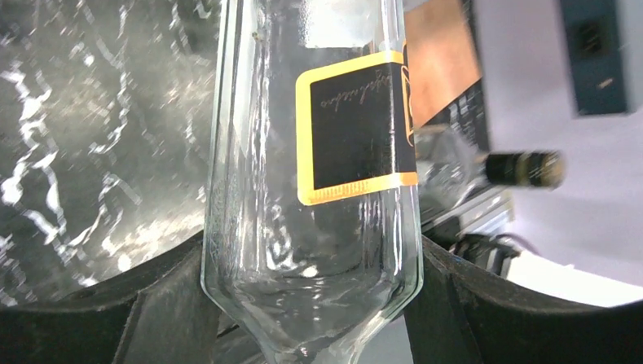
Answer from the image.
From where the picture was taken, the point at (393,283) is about 3.7 in away.
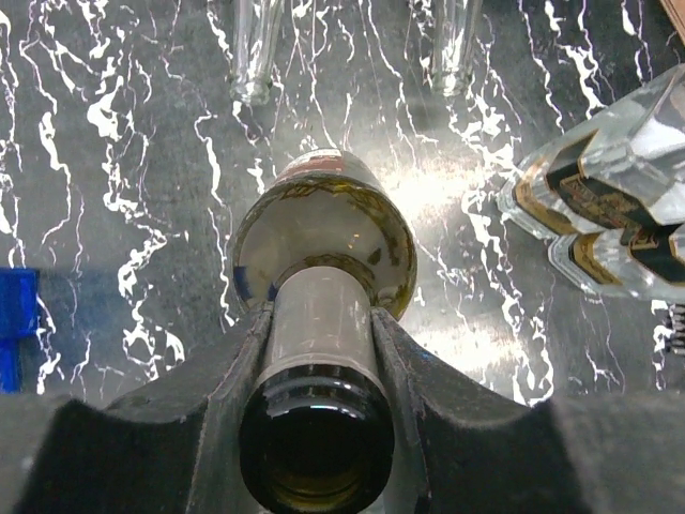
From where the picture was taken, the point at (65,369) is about 16.0 in away.
